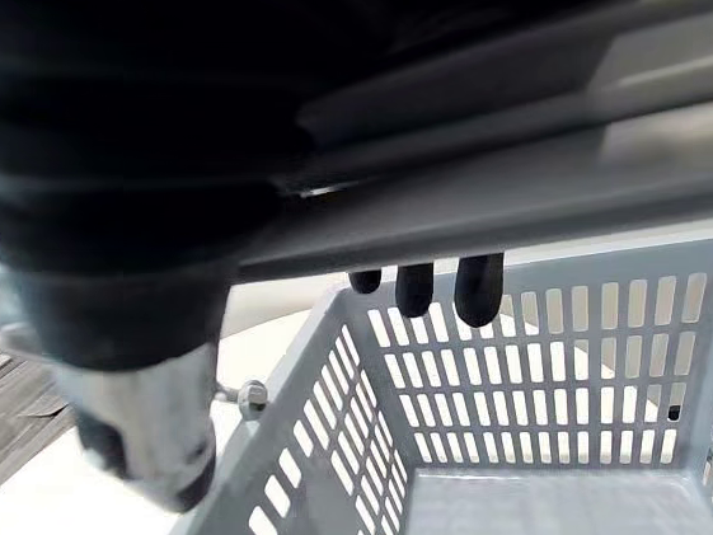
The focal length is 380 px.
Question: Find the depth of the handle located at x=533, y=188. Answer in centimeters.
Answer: 5.5 cm.

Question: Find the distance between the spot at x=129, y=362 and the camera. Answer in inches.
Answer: 2.5 in.

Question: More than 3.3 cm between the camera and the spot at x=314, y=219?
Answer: Yep.

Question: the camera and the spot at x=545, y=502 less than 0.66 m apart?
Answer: Yep.

